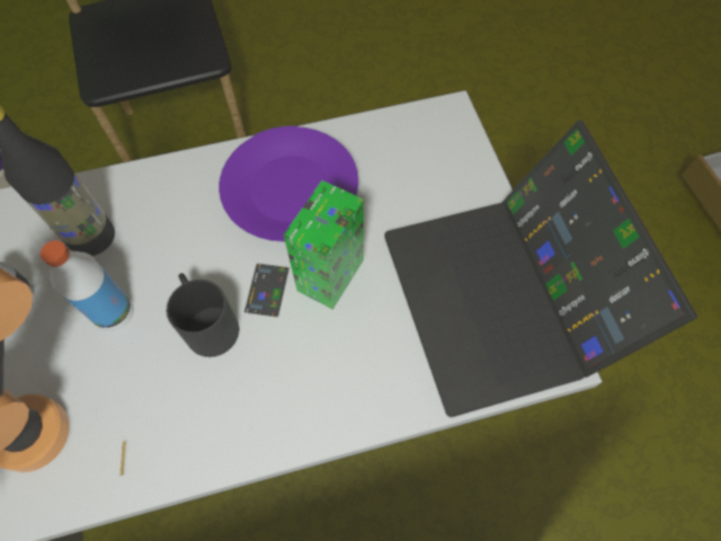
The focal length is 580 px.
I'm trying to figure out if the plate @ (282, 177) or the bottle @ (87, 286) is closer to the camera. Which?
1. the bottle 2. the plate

1

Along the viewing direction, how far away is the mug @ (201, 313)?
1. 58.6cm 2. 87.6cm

2

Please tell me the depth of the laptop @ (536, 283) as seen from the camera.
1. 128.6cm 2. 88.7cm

2

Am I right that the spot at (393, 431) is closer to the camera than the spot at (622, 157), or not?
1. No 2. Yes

2

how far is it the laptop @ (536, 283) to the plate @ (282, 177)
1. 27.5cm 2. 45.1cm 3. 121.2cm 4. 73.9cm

2

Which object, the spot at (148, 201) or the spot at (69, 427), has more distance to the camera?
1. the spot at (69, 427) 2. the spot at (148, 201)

2

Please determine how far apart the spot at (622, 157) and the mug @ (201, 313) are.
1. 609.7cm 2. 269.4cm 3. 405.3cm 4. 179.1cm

4

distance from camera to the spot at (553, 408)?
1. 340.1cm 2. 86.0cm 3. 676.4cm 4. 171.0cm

4

